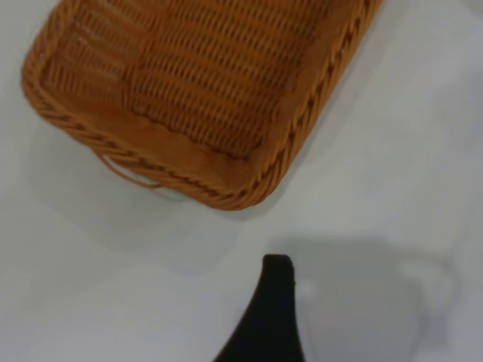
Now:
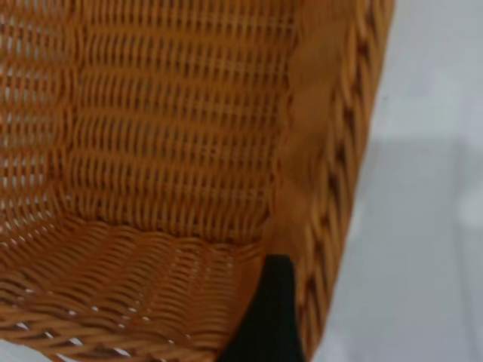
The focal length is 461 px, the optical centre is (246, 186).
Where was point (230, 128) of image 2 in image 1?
[253, 83]
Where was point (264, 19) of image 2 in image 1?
[297, 22]
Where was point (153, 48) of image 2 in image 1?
[220, 19]
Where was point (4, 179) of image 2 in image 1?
[96, 67]
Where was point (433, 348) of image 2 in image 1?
[341, 260]
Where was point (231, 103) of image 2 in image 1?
[259, 67]
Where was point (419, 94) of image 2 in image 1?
[378, 97]
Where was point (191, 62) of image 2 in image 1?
[241, 35]
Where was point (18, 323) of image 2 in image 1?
[96, 131]
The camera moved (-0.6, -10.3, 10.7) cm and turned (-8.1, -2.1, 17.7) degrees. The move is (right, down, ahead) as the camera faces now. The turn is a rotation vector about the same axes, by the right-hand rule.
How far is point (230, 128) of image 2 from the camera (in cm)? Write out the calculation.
Match in image 1: (253, 83)
Lens distortion: small
Without the rotation = (253, 83) rotated by (8.1, 2.1, -17.7) degrees = (227, 13)
Disparity in y = 13 − 128 = -115 px
Pixels from centre = 13 − 186 = -173 px
Depth = (focal length × move down − pixels from centre × move ahead) / disparity = (461 × (-10.3) − (-173) × 10.7) / (-115) = (-4748.3 − (-1851.1)) / (-115) = -2897.2 / (-115) = 25.2 cm
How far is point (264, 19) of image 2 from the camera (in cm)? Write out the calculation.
Match in image 1: (297, 22)
Lens distortion: small
Without the rotation = (297, 22) rotated by (8.1, 2.1, -17.7) degrees = (251, -67)
Disparity in y = -67 − 19 = -86 px
Pixels from centre = -67 − 186 = -253 px
Depth = (focal length × move down − pixels from centre × move ahead) / disparity = (461 × (-10.3) − (-253) × 10.7) / (-86) = (-4748.3 − (-2707.1)) / (-86) = -2041.2 / (-86) = 23.7 cm
